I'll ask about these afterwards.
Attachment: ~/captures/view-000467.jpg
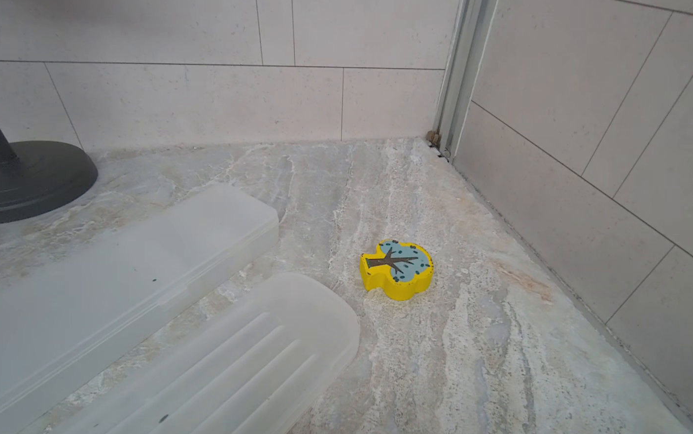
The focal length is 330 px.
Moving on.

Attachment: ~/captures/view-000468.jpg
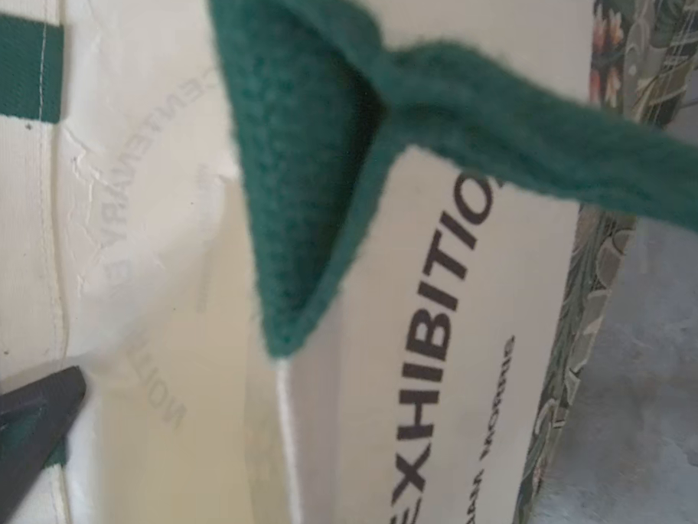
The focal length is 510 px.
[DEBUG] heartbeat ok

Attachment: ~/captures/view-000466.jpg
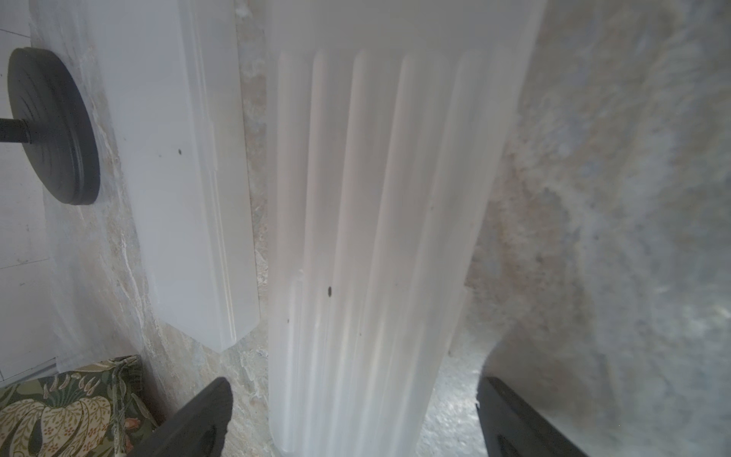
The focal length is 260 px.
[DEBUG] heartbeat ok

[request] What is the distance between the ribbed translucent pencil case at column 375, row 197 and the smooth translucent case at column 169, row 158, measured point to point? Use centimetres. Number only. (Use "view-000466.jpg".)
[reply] 11.1
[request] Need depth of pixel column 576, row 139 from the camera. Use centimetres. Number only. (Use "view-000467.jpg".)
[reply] 29.4
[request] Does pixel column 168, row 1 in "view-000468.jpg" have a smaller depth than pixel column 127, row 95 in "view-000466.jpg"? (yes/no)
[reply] No.
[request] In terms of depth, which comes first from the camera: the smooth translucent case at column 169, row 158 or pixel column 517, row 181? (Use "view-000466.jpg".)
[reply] pixel column 517, row 181
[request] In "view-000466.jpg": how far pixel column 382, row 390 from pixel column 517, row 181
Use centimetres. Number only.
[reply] 9.9
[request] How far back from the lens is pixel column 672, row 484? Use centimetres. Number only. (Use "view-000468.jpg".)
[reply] 26.8
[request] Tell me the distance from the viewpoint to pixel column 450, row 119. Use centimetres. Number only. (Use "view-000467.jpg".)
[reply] 47.2
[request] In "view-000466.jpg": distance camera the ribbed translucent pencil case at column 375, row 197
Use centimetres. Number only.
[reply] 9.8
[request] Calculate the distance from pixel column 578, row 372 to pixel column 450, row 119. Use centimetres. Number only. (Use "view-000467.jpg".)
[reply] 34.9
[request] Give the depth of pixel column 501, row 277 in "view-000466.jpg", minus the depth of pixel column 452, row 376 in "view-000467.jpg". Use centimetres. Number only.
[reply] -11.1
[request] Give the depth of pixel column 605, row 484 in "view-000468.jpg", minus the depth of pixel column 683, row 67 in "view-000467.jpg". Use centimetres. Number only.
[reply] 7.6
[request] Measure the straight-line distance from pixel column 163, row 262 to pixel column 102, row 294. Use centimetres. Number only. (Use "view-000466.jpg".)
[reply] 21.9
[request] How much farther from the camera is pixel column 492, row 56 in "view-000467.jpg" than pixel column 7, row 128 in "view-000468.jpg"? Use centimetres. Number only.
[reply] 18.9
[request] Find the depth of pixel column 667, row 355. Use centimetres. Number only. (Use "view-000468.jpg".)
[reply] 28.9
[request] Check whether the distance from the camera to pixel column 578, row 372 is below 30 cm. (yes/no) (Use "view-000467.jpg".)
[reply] Yes.
